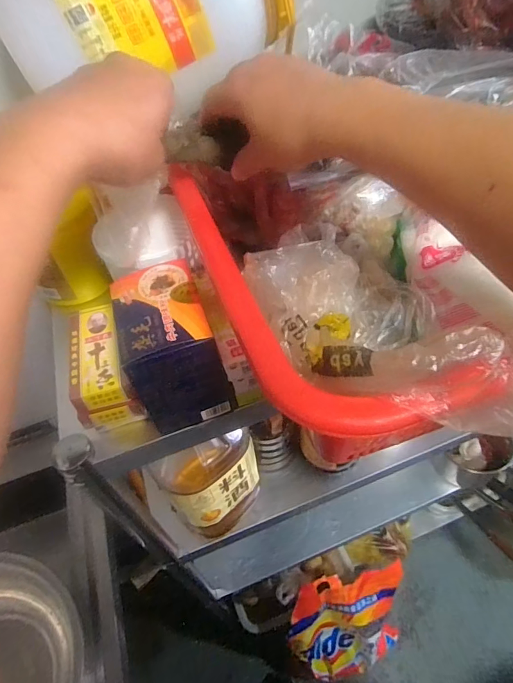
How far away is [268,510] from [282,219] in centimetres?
52.6

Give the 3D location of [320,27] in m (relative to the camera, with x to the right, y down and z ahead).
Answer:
(0.059, -0.289, 0.381)

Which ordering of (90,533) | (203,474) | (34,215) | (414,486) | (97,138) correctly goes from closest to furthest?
(34,215) < (97,138) < (203,474) < (90,533) < (414,486)

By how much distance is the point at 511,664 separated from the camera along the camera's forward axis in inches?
50.98

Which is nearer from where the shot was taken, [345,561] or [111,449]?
[111,449]

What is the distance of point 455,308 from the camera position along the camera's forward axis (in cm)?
32.9

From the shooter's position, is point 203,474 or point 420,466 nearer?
point 203,474

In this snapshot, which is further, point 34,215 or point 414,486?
point 414,486

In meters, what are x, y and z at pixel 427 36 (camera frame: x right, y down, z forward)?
(0.189, -0.337, 0.459)

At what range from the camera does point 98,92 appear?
0.249 metres

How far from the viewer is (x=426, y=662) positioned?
50.39 inches

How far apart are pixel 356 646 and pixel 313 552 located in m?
0.372

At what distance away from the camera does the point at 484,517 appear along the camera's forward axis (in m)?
1.341

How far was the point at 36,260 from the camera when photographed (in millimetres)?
221

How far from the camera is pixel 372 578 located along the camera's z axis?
1130mm

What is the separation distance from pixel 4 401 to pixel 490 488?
4.878 ft

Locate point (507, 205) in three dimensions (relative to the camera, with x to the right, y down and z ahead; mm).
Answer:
(120, -65, 200)

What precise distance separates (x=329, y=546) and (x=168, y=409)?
0.850 m

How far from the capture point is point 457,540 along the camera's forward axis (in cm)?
148.7

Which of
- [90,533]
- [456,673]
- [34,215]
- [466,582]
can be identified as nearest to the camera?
[34,215]

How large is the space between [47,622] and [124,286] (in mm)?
644

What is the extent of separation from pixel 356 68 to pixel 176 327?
274mm

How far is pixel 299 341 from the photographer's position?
280 millimetres
